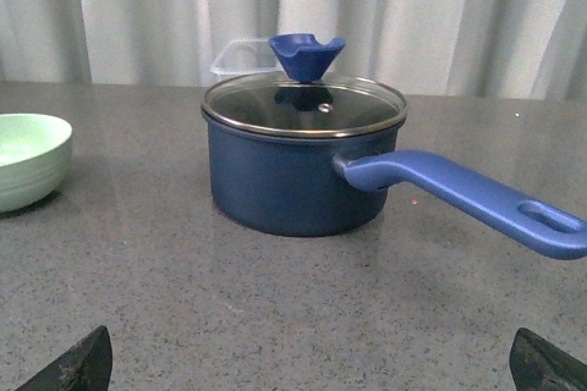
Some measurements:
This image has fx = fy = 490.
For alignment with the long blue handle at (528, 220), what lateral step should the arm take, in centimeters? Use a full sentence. The left-right offset of the long blue handle at (528, 220) with respect to the end effector is 12 cm right.
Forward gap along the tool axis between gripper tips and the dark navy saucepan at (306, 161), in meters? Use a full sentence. Ignoring sideways offset, the dark navy saucepan at (306, 161) is ahead of the fingertips along the tool axis by 0.26 m.
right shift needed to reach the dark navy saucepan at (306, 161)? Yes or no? Yes.
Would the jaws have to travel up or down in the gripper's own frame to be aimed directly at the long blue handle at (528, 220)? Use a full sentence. In the gripper frame, the vertical direction toward the long blue handle at (528, 220) is down.
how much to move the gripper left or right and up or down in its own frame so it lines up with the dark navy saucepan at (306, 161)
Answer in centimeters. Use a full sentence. The sideways and vertical offset from the gripper's axis to the dark navy saucepan at (306, 161) is 2 cm right and 6 cm down.
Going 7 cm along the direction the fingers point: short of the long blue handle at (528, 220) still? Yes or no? Yes.
